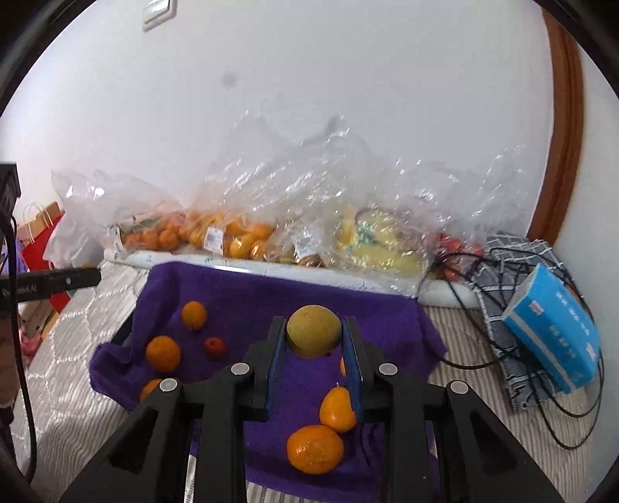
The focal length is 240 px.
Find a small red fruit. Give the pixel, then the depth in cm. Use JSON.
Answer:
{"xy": [215, 347], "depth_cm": 21.9}

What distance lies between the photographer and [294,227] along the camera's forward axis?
1.097ft

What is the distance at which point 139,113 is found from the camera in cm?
31.9

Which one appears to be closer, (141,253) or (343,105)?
(343,105)

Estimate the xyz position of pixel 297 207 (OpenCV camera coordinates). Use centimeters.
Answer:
(-2.5, -8.3, 34.6)

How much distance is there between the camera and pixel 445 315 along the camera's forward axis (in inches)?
10.53

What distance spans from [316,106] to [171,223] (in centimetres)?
34.0

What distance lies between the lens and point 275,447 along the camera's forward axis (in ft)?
0.512

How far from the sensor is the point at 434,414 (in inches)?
2.39

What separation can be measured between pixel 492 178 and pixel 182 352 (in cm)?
48.0

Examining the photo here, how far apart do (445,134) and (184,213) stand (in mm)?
504

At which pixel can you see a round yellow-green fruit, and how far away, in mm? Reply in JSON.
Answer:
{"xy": [314, 331], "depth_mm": 105}

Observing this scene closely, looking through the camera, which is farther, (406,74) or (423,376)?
(406,74)

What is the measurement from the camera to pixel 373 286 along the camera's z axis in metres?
0.264

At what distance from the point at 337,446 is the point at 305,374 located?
8.7cm

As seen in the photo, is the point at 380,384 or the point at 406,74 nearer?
the point at 380,384

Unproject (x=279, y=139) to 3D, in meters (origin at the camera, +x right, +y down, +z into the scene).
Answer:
(-0.048, -0.169, 0.293)

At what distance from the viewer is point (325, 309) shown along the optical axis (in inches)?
4.56

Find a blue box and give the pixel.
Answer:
(553,329)

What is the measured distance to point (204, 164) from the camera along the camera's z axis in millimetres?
388
